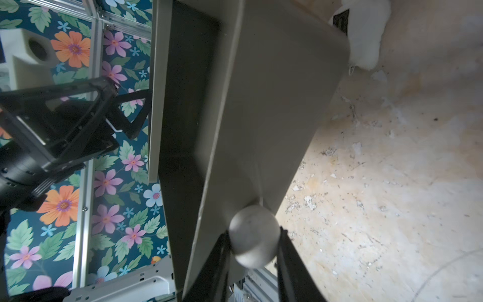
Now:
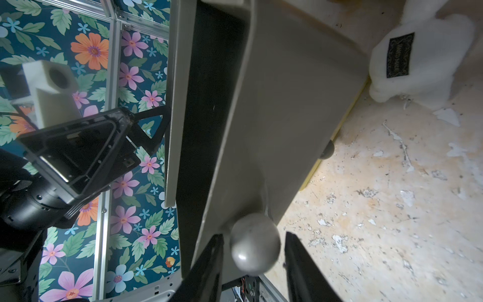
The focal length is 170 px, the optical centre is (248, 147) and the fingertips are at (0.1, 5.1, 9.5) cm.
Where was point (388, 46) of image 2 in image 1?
[332, 21]
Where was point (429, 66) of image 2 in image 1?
[362, 36]
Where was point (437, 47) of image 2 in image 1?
[365, 19]
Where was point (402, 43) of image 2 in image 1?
[342, 18]
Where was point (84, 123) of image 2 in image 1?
[66, 89]
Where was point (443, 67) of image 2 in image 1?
[372, 36]
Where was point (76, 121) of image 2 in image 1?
[57, 86]
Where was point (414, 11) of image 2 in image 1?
out of view
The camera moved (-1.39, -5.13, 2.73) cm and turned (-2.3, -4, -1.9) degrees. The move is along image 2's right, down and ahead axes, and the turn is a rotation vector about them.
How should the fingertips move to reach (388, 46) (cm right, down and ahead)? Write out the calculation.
In image 1: (332, 21)
Lens distortion: small, but non-square pixels can throw off triangulation
Depth by eye ≈ 15.5 cm
Right of the camera ≈ 12.7 cm
Down from the camera ≈ -8.6 cm
Offset = (right, down, depth) − fingertips = (12.7, -8.6, 15.5) − (0.1, 5.1, 9.5) = (12.6, -13.7, 6.0) cm
Would the fingertips close on that exact spot? no
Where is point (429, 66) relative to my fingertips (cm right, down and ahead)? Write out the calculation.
In image 1: (362, 36)
Lens distortion: small, but non-square pixels can throw off triangulation
Depth by eye ≈ 13.5 cm
Right of the camera ≈ 14.5 cm
Down from the camera ≈ -6.0 cm
Offset = (right, down, depth) − fingertips = (14.5, -6.0, 13.5) − (0.1, 5.1, 9.5) = (14.4, -11.1, 4.0) cm
Would the fingertips close on that exact spot? no
